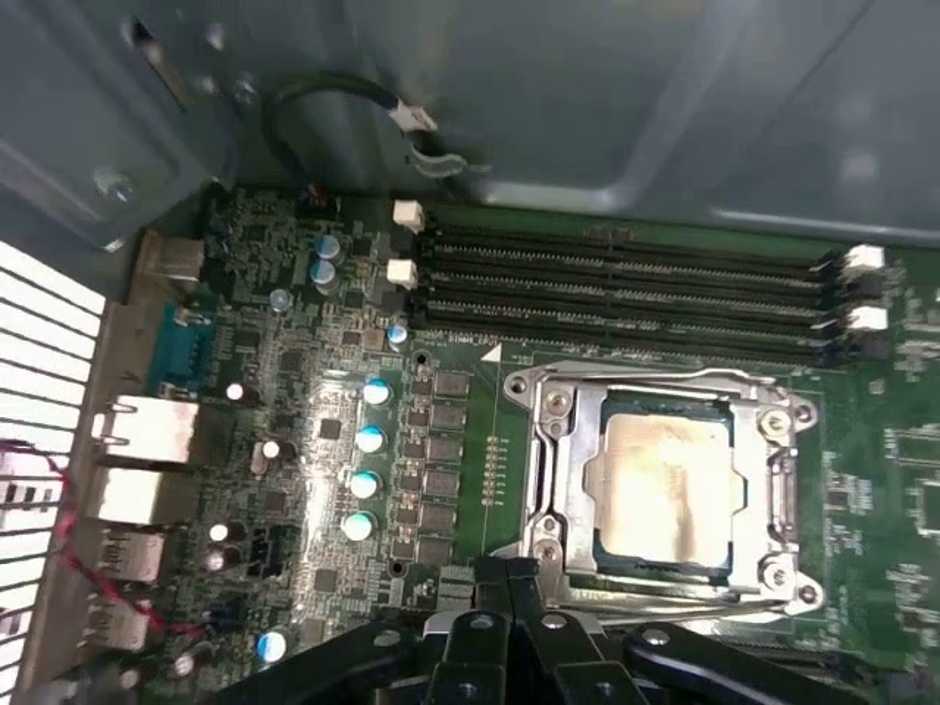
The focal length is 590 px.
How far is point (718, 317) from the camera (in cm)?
19.4
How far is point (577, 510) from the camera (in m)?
0.176
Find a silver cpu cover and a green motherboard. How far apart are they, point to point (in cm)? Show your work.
Silver cpu cover: at (661, 476), depth ≈ 17.7 cm
Green motherboard: at (448, 425), depth ≈ 18.1 cm
Gap across the image ≈ 6.7 cm
Depth gap = 18.1 − 17.7 = 0.4 cm
Total distance = √(gap across the image² + depth gap²) = √(6.7² + 0.4²) = 6.7 cm
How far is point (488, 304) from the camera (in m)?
0.196
